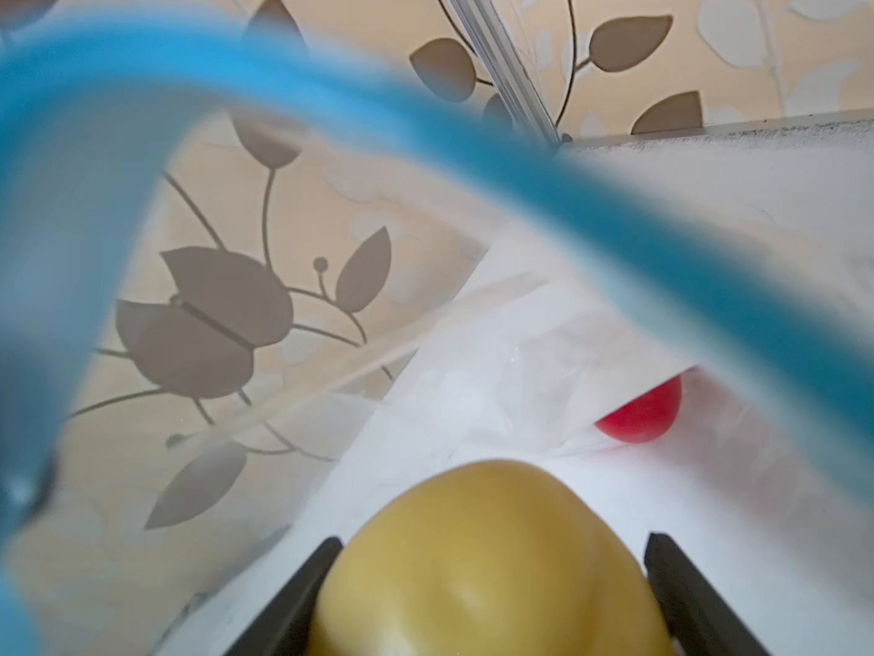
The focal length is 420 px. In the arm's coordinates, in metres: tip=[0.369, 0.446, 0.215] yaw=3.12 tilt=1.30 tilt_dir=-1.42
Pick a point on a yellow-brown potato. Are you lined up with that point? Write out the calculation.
Yellow-brown potato: at (485, 581)
Going straight down, the gripper lands at: (491, 562)
Gap right in the picture ≈ 0.016 m
Gap up in the picture ≈ -0.013 m
Picture right, in the arm's axes = (cos(yaw), sin(yaw)) = (cos(3.12), sin(3.12)) = (-1.000, 0.022)
Picture up, in the arm's axes = (-sin(yaw), cos(yaw)) = (-0.022, -1.000)
Move = gap right × picture right + gap up × picture up = 0.016 × (-1.000, 0.022) + (-0.013) × (-0.022, -1.000) = (-0.016, 0.013) m
Target = tip + move = (0.369, 0.446) + (-0.016, 0.013) = (0.353, 0.459) m
Length of the move = √((-0.016)² + 0.013²) = 0.021 m
Lined up (within 0.02 m)? 0.021 ≥ 0.02, so no
